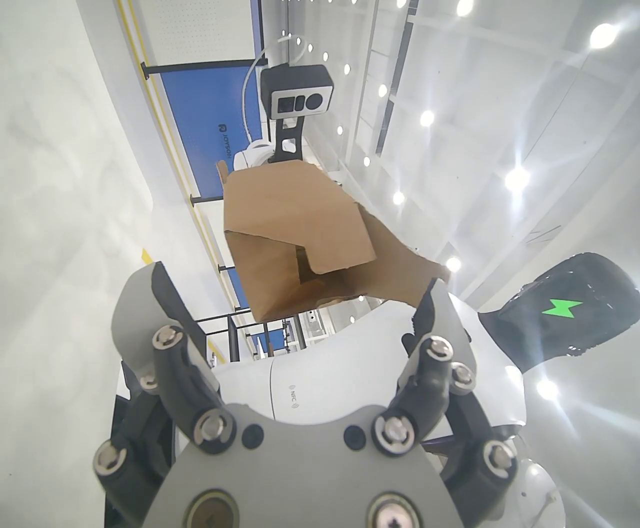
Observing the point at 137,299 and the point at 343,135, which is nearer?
the point at 137,299

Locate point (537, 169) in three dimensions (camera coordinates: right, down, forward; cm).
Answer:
(328.6, -139.7, 316.6)

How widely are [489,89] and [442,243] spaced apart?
251.5 centimetres

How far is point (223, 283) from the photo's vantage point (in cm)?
434.8

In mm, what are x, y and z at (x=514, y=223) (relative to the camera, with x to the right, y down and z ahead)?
(3213, -696, 3538)

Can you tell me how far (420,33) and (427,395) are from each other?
5662 mm

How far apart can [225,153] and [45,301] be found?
3011mm

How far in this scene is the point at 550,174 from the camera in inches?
120.09

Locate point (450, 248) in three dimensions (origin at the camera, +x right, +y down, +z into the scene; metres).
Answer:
(2.832, -0.393, 4.608)

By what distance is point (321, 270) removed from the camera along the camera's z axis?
0.126 m

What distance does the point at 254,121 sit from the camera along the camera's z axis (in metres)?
2.644

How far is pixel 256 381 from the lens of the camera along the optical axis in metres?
0.456

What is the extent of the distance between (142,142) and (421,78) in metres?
4.514

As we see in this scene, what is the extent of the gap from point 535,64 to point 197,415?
4703 millimetres

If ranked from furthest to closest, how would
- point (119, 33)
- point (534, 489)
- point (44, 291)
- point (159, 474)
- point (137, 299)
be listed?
point (119, 33)
point (534, 489)
point (44, 291)
point (137, 299)
point (159, 474)

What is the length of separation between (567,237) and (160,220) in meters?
5.125

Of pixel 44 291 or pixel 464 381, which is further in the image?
pixel 44 291

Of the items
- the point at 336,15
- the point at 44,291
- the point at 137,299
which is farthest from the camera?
the point at 336,15

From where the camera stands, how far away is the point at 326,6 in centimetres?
445.0

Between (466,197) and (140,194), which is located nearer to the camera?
(140,194)

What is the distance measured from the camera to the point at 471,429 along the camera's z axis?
6.5 centimetres

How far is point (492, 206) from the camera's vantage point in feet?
12.333

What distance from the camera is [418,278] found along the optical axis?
134mm
